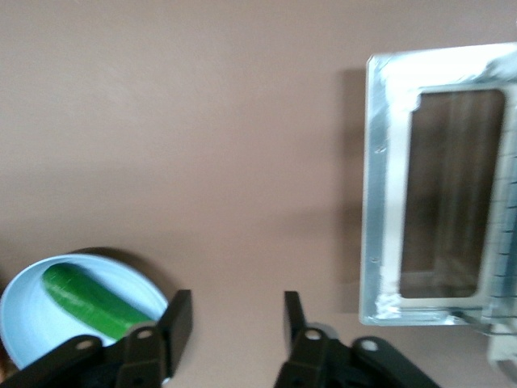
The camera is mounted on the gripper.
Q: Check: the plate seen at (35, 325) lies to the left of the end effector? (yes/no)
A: yes
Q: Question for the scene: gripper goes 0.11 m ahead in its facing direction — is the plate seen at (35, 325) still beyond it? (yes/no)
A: yes
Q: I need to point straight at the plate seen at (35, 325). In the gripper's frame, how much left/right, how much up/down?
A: left by 0.281 m, then down by 0.143 m
